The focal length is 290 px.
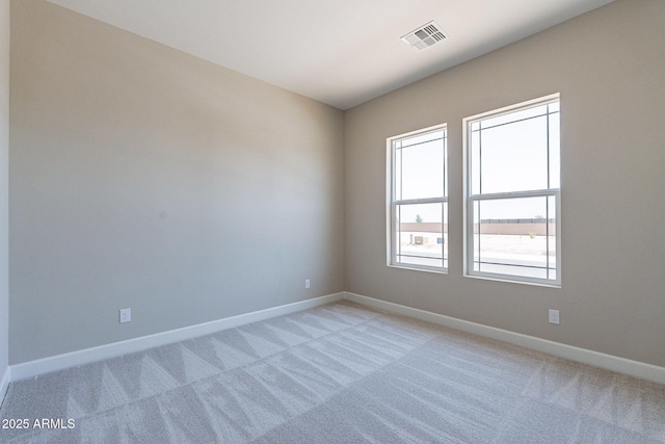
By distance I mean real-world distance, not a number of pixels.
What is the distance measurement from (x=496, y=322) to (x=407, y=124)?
8.36 feet

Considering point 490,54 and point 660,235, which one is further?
point 490,54

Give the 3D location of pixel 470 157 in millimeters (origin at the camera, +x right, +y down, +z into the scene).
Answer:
(1566, -733, 3342)

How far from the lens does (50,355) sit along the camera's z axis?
2.36 m

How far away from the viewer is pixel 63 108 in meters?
2.44

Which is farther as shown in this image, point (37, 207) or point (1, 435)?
point (37, 207)

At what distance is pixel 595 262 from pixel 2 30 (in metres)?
4.82

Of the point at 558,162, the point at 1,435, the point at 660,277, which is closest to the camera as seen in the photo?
the point at 1,435

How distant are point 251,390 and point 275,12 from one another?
302 centimetres

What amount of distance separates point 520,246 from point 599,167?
93 cm

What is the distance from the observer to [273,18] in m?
2.58

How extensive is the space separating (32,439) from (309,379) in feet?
5.27

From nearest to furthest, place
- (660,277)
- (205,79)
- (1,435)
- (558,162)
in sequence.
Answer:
(1,435), (660,277), (558,162), (205,79)

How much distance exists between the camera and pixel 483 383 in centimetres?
220

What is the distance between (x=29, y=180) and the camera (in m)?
2.30

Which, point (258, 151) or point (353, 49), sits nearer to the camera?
point (353, 49)

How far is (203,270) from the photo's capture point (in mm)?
3199

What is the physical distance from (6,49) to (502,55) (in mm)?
4228

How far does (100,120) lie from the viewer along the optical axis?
8.54 ft

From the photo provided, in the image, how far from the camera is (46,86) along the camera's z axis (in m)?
2.37

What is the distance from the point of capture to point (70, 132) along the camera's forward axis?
8.07 feet

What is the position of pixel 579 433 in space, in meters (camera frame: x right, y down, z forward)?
(1.41, 1.21, 1.68)

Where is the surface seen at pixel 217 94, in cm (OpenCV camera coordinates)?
(-130, -144, 332)
